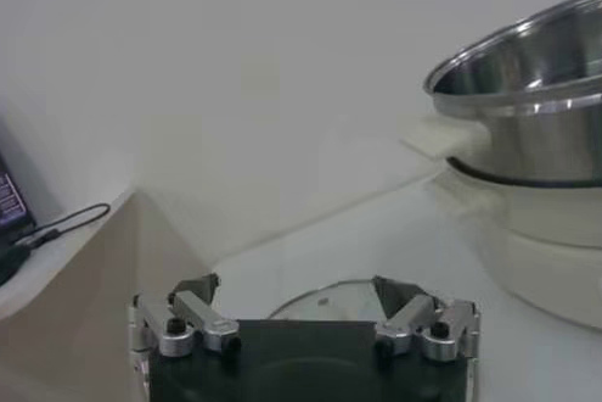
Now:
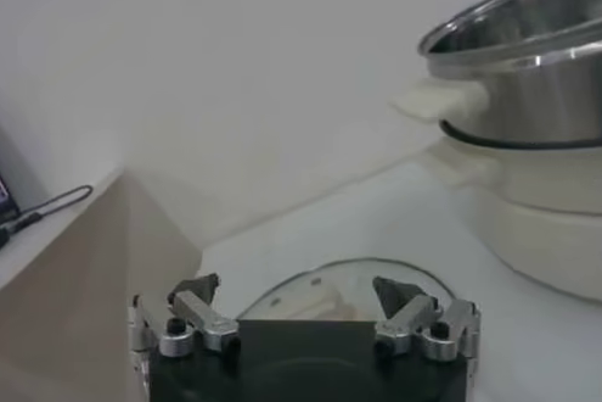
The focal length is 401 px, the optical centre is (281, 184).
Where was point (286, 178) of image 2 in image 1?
[294, 197]
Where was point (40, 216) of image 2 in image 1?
[59, 233]
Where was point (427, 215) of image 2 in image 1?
[432, 237]
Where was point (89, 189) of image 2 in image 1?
[106, 207]
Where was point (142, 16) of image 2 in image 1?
[160, 42]
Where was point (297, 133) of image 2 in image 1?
[306, 154]
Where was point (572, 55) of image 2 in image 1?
[568, 105]
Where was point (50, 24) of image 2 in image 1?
[72, 48]
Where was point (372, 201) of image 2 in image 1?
[378, 222]
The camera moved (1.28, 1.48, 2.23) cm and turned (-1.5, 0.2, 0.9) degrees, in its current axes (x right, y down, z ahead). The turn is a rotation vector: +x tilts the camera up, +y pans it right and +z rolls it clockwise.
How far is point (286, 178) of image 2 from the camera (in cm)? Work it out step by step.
Match in image 1: (294, 197)
Lens distortion: small
Without the rotation = (294, 197) rotated by (1.5, -0.2, -0.9) degrees = (293, 186)
Parallax in y = 186 − 178 = 8 px, too small to triangulate
Estimated depth ≈ 69.1 cm
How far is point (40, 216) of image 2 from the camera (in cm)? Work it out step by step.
Match in image 1: (59, 233)
Lens distortion: small
Without the rotation = (59, 233) rotated by (1.5, -0.2, -0.9) degrees = (59, 226)
Parallax in x = 59 − 40 = 19 px
Pixels from centre = 59 − 281 = -222 px
Depth = (focal length × move right − pixels from centre × move ahead) ÷ parallax = (401 × 1.28 − (-222) × 2.23) ÷ 19 = (513.28 − (-495.06)) ÷ 19 = 1008.34 ÷ 19 = 53.1 cm
